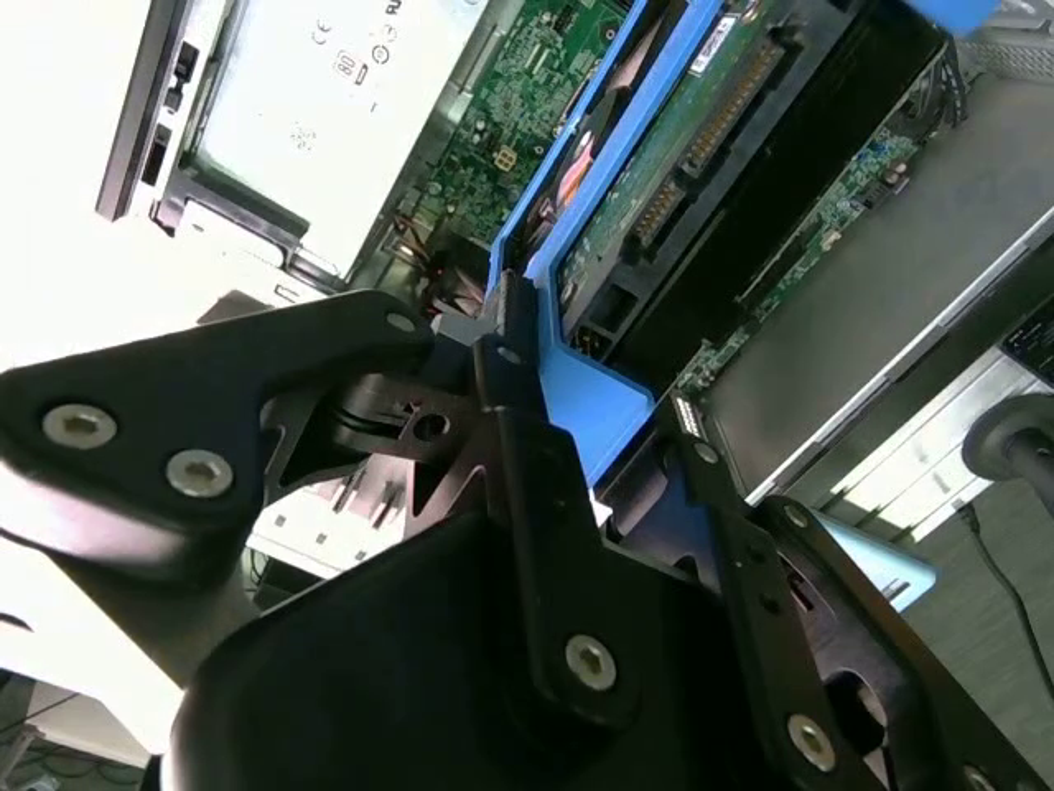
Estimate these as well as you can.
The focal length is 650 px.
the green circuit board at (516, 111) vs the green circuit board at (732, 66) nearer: the green circuit board at (732, 66)
